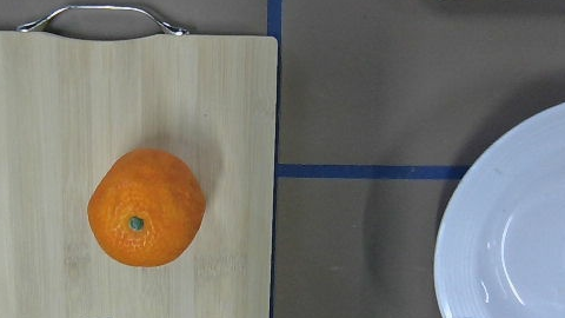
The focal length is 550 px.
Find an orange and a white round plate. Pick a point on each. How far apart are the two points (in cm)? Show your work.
Orange: pixel (145, 209), depth ~ 32.2 cm
White round plate: pixel (517, 236), depth ~ 38.4 cm
Gap in the image plane ~ 25.4 cm
Depth gap = 38.4 - 32.2 = 6.2 cm
Total distance = sqrt(gap in the image plane**2 + depth gap**2) = sqrt(25.4**2 + 6.2**2) = 26.1 cm
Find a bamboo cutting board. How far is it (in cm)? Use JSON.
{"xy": [35, 112], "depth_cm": 38.3}
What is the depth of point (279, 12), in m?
0.37
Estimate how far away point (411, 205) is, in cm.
39.5
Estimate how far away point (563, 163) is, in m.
0.36
